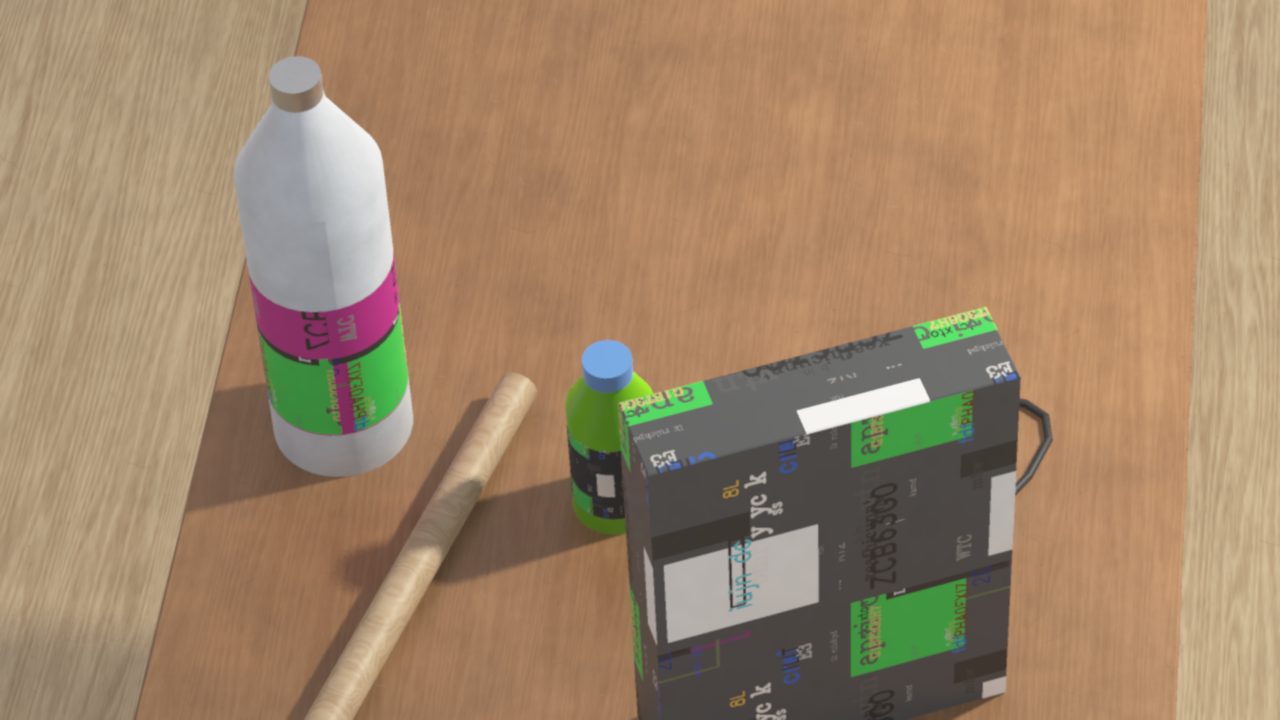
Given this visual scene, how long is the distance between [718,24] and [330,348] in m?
0.47

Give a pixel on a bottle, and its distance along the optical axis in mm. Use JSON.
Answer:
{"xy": [600, 434], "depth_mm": 2523}

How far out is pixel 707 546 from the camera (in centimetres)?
231.2

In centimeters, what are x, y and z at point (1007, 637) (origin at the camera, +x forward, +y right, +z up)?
(246.3, 21.4, -16.2)

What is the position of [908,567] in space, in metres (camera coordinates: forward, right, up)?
(2.383, 0.152, -0.117)

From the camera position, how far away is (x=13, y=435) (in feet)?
12.82

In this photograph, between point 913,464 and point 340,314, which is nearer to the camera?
point 913,464

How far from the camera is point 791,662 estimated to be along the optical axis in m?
2.42

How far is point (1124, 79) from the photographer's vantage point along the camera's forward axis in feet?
9.29

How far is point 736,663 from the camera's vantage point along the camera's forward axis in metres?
2.40

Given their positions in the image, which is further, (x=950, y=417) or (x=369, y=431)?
(x=369, y=431)

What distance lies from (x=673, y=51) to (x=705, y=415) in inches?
25.05

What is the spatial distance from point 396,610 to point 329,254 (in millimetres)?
222

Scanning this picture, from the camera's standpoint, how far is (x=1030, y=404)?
264.3 cm

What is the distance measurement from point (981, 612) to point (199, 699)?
1.548 ft

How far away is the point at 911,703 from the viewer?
2482mm

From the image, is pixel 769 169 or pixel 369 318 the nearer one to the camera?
pixel 369 318

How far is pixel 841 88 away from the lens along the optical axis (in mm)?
2837
